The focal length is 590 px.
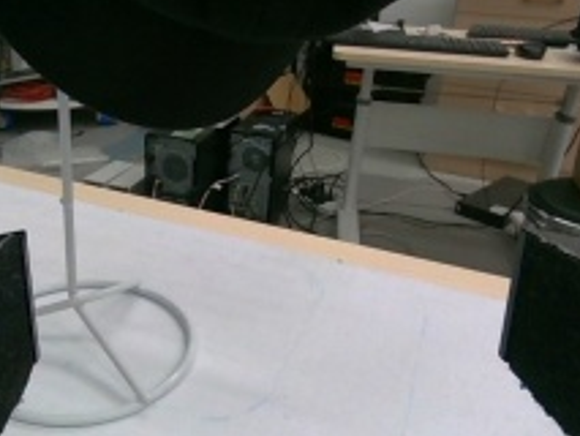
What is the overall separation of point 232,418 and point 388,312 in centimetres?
15.1

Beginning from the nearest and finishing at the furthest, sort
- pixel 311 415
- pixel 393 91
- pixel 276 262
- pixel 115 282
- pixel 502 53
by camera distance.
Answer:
pixel 311 415, pixel 115 282, pixel 276 262, pixel 502 53, pixel 393 91

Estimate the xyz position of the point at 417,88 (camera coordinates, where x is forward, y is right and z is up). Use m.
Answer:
(2.562, 0.516, 0.532)

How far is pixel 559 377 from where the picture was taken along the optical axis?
0.09 meters

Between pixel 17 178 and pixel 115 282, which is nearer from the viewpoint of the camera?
pixel 115 282

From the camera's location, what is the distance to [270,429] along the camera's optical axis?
0.984 ft

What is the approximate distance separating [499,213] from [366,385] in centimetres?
198.7

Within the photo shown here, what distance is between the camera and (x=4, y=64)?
269.8 cm

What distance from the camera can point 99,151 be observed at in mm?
2595

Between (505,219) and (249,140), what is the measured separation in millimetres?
963

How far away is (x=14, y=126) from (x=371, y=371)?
284.4 centimetres

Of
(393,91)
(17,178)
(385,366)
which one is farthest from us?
(393,91)

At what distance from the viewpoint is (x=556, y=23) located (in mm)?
2333

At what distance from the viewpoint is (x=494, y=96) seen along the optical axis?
2389mm

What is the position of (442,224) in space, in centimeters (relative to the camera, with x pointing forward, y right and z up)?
(217.7, 52.6, -2.6)

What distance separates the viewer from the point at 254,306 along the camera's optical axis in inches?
15.83

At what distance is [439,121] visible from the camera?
1.97 metres

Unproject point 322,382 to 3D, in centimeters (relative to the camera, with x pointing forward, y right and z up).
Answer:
(33.8, 1.8, -9.3)

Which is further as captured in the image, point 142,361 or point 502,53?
point 502,53

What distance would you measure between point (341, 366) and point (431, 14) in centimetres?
242.2

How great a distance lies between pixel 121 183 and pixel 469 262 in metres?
1.13

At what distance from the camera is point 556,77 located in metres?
1.41
